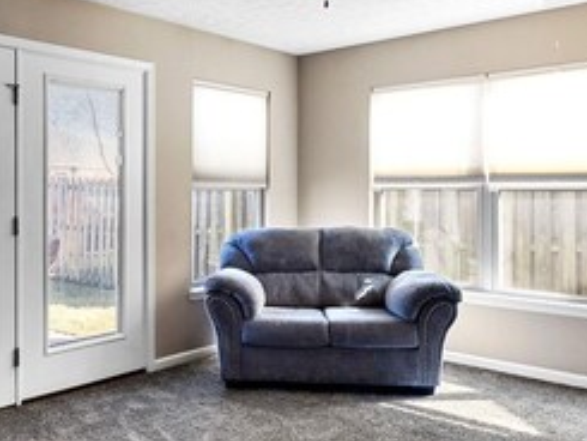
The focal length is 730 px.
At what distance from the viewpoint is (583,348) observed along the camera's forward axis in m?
4.86

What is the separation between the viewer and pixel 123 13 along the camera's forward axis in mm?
4794

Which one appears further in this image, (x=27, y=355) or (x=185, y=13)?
(x=185, y=13)

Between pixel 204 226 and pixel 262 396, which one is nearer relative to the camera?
pixel 262 396

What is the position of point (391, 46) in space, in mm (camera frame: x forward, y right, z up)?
(5787, 722, 1323)

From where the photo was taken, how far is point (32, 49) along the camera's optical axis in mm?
4167

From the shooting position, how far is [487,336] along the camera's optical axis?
5301 mm

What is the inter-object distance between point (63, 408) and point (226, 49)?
2.99 meters

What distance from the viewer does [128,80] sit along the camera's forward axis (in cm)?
482

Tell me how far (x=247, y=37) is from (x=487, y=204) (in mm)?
2173

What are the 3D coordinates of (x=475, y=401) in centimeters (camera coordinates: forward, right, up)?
(445, 108, -110)

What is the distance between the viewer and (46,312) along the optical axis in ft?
13.9

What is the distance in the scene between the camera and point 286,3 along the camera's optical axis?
15.5 feet

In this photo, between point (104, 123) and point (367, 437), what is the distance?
8.38 feet

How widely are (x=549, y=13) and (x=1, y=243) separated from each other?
3.77 m

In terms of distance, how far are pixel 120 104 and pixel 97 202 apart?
0.69m

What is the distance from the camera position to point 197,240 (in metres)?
5.52

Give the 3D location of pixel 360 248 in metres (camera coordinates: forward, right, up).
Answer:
(5.32, 0.46, -0.21)

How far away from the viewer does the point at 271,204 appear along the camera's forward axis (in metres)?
6.07

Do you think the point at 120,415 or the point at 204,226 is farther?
the point at 204,226

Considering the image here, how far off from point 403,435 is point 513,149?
236 centimetres
